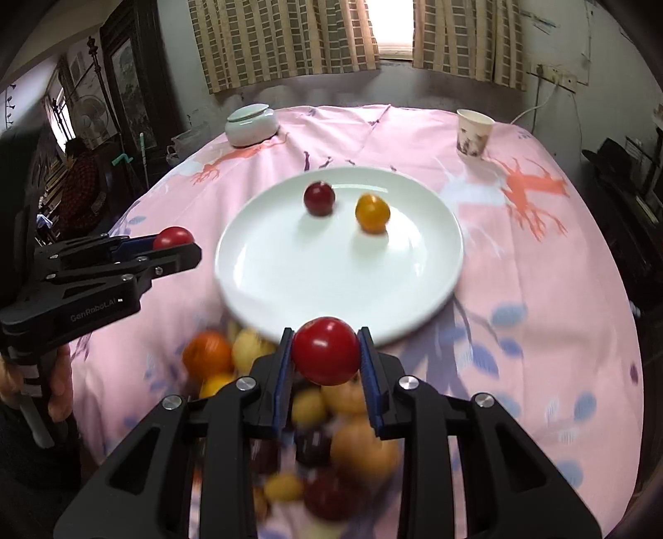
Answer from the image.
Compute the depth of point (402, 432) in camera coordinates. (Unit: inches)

I'd say 2.4 inches.

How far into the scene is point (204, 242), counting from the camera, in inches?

About 12.9 inches from the camera.

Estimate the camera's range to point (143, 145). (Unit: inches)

Depth: 49.7 inches.

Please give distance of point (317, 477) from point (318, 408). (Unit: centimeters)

It's about 5.3 centimeters.

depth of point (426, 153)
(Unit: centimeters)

Depth: 40.9 centimeters.

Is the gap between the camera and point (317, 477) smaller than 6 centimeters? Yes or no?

no

